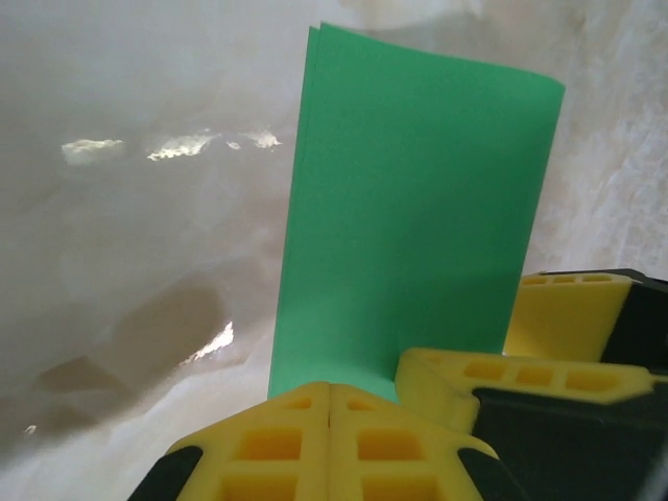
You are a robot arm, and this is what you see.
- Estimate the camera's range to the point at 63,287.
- 8 cm.
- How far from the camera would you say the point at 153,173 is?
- 8 cm.
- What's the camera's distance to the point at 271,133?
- 10 cm.
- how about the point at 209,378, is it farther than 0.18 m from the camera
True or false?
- False.
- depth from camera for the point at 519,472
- 7 cm.
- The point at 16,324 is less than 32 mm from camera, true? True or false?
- False.
